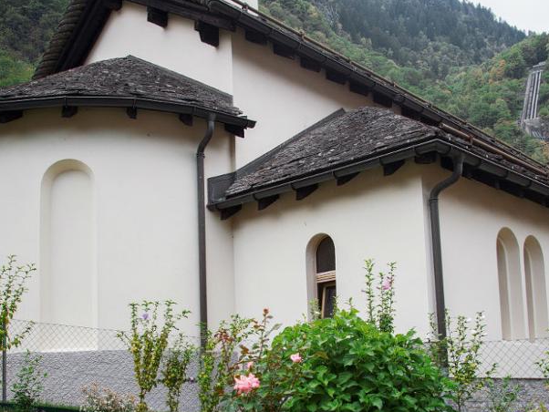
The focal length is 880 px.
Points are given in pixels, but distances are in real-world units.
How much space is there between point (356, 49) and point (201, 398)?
48.0m

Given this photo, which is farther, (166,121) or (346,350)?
(166,121)

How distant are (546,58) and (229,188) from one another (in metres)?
53.5

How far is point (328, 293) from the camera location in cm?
1407

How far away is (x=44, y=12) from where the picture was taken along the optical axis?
49.2 m

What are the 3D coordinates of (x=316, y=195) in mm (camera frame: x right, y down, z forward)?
(671, -167, 13930)

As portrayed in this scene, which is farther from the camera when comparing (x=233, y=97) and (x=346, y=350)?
(x=233, y=97)

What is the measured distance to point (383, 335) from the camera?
26.8 ft

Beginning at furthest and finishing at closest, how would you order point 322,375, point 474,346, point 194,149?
1. point 194,149
2. point 474,346
3. point 322,375

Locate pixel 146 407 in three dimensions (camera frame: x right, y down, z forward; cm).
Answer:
(-157, 247, 1076)

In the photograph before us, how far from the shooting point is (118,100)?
13.5 meters

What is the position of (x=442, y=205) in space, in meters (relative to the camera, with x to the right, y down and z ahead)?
(2.44, -0.01, 12.81)

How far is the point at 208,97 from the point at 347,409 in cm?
817

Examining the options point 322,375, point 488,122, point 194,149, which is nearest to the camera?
point 322,375

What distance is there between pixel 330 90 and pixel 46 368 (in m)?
7.82

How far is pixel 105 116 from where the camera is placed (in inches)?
555

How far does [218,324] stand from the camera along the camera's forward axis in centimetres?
1471

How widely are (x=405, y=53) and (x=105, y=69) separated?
6103 centimetres

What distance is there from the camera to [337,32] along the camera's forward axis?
6611 cm

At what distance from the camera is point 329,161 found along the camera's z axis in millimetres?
13234

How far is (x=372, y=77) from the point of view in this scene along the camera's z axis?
56.8 ft

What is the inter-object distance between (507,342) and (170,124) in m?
6.39

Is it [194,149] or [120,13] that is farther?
[120,13]
